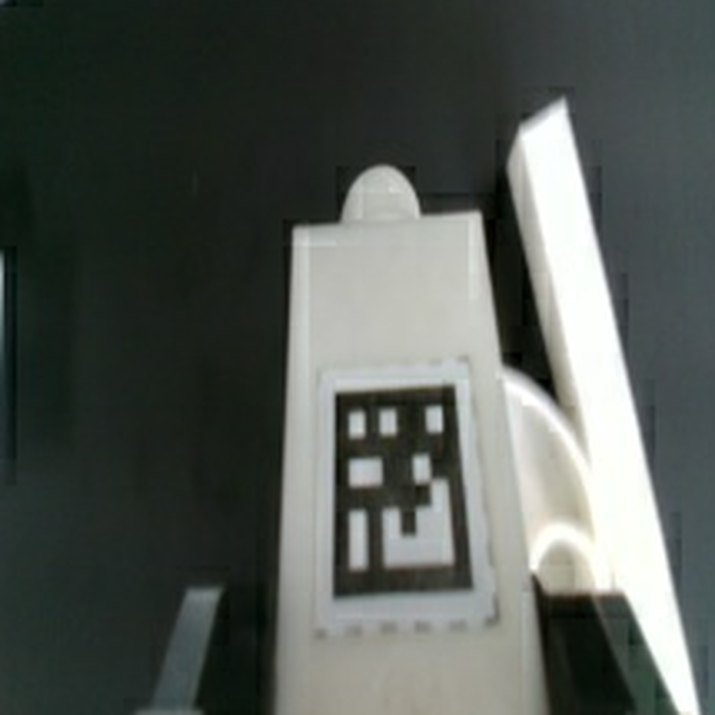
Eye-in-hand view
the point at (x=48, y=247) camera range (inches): 11
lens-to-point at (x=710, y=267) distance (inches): 9
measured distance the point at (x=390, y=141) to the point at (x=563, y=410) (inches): 4
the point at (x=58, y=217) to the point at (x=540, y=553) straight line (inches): 10
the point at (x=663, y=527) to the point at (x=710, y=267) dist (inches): 3
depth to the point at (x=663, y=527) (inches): 9
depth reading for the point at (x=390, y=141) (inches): 10
